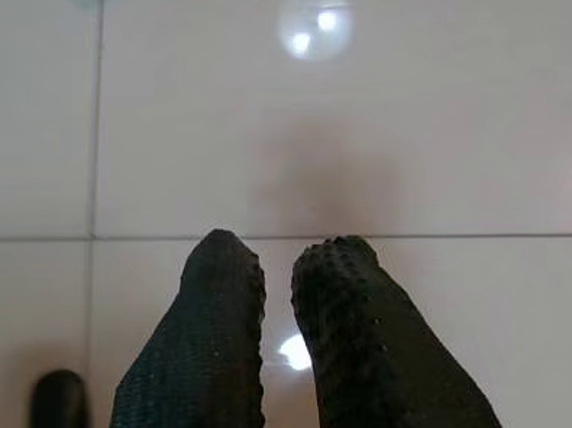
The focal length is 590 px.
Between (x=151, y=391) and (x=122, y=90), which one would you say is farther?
(x=122, y=90)

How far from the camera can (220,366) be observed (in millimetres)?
64

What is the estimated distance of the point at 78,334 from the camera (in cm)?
68.0

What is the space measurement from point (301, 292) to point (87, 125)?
682 mm

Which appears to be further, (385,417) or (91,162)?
(91,162)

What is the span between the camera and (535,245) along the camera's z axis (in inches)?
25.21

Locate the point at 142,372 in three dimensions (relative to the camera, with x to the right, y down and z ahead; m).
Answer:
(-0.017, 0.019, 0.067)

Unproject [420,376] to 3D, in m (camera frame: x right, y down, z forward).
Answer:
(0.015, 0.019, 0.067)

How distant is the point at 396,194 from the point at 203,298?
1.960 feet

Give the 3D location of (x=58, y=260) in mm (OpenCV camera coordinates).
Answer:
(-284, 59, 699)

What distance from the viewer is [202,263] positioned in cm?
8.8

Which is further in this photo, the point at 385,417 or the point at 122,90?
the point at 122,90

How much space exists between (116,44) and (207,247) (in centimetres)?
70.6

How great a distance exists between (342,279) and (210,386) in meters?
0.03

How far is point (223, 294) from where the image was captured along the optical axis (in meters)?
0.08

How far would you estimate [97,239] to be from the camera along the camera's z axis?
689 mm

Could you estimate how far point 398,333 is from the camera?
0.07 m

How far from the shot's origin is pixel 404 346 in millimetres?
70

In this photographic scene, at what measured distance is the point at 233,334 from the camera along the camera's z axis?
0.228 ft
